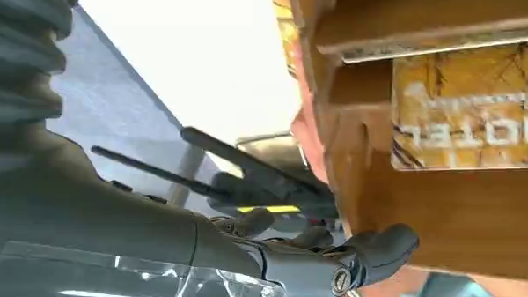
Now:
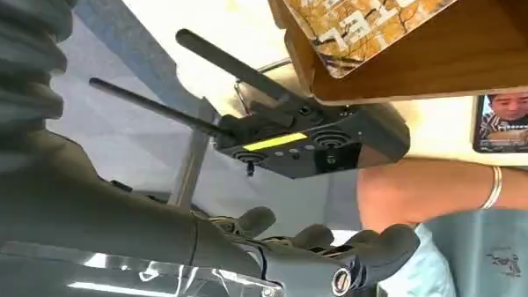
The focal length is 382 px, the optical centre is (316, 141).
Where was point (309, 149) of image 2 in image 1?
[300, 217]
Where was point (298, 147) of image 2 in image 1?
[290, 214]
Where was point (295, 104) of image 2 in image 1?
[290, 183]
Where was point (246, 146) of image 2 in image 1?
[240, 208]
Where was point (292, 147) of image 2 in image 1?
[284, 213]
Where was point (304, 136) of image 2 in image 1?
[296, 209]
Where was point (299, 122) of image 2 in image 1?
[293, 197]
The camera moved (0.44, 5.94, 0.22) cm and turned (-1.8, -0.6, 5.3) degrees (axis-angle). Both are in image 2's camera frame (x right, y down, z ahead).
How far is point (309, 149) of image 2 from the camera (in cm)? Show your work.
Match in image 1: (300, 217)
Lens distortion: small
Without the rotation = (300, 217) rotated by (1.8, 0.6, -5.3) degrees = (311, 206)
Shift in y = 206 - 149 = 57 px
Pixels from centre = 206 - 141 = 65 px
Depth = (focal length · move down - pixels from centre · move ahead) / shift = (382 · 5.94 - 65 · 0.22) / 57 = (2269.08 - 14.3) / 57 = 2254.78 / 57 = 39.6 cm
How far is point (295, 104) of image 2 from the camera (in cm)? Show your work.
Match in image 1: (290, 183)
Lens distortion: small
Without the rotation = (290, 183) rotated by (1.8, 0.6, -5.3) degrees = (298, 173)
Shift in y = 173 - 104 = 69 px
Pixels from centre = 173 - 141 = 32 px
Depth = (focal length · move down - pixels from centre · move ahead) / shift = (382 · 5.94 - 32 · 0.22) / 69 = (2269.08 - 7.04) / 69 = 2262.04 / 69 = 32.8 cm
